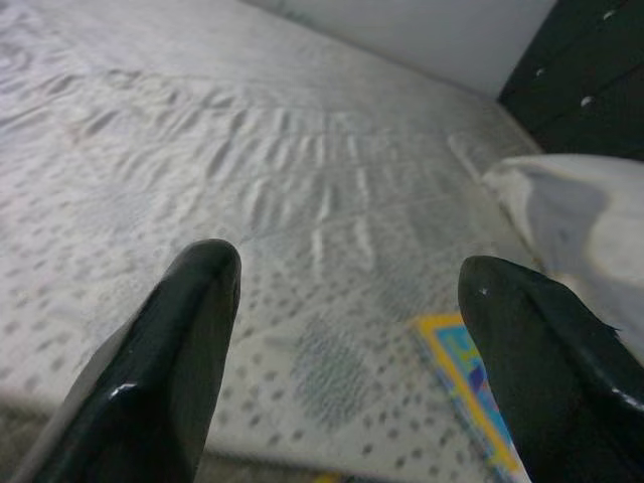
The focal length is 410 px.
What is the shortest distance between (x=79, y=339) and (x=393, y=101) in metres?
0.920

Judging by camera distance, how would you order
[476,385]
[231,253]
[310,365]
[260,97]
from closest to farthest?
[231,253]
[310,365]
[476,385]
[260,97]

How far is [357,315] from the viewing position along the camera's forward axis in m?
0.409

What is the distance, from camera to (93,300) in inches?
12.58

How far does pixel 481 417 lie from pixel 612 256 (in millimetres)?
315

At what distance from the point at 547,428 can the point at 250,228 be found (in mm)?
405

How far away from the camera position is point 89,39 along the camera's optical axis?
26.72 inches

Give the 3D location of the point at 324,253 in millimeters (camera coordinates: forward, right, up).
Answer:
(466, -3, -15)

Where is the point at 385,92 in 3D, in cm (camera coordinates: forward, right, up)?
(106.7, 15.5, 39.0)

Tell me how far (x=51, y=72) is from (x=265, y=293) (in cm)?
46.4

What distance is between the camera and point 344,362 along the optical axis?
35.9cm

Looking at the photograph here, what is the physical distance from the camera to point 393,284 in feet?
1.535

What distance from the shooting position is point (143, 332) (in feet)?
0.209

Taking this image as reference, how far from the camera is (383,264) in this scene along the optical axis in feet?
1.608

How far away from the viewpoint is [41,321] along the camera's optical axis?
29.4 cm

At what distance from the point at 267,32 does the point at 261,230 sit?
84.4 centimetres

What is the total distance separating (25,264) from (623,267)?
2.095ft

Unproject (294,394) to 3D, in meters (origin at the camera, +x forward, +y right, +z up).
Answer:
(0.318, -0.026, -0.122)

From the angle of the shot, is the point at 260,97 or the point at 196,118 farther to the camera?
the point at 260,97

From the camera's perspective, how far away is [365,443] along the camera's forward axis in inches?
12.17

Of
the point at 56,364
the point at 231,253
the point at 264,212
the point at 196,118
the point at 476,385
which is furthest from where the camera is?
the point at 196,118

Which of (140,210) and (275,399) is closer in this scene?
(275,399)

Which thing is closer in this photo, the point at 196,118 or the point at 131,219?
the point at 131,219
